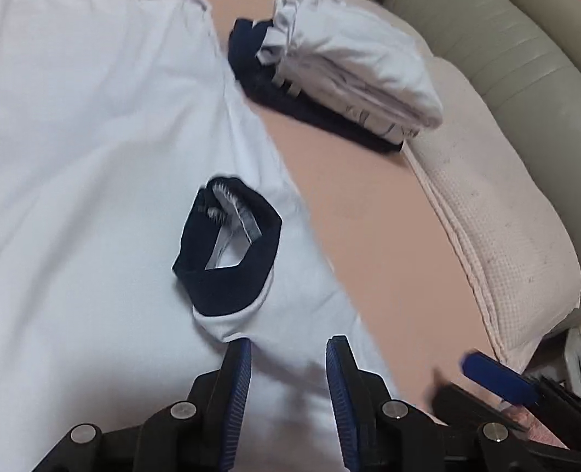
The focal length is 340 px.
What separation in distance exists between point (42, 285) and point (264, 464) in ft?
0.419

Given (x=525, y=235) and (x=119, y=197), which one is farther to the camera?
(x=525, y=235)

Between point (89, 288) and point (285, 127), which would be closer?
point (89, 288)

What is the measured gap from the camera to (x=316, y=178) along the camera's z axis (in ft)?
0.887

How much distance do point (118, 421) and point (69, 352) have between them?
0.111ft

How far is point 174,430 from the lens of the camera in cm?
6.3

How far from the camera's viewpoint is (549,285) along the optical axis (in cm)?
35.3

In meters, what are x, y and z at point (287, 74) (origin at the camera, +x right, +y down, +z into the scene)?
(-0.002, -0.146, 0.281)

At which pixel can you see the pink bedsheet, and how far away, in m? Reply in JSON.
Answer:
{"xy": [359, 203], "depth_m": 0.289}

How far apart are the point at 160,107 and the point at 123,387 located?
182 mm

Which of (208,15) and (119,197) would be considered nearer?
(119,197)

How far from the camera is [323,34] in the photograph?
246mm

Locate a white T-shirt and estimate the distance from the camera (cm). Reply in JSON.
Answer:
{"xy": [20, 159], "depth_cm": 13.5}

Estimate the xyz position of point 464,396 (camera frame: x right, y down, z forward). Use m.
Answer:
(0.109, 0.098, 0.174)

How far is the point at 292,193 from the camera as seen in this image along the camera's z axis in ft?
0.759

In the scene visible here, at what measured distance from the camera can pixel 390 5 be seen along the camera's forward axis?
805mm

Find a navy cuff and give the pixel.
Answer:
(227,246)

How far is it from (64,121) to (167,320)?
0.446 feet

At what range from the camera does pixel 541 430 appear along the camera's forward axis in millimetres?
134

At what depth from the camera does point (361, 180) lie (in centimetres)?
31.1
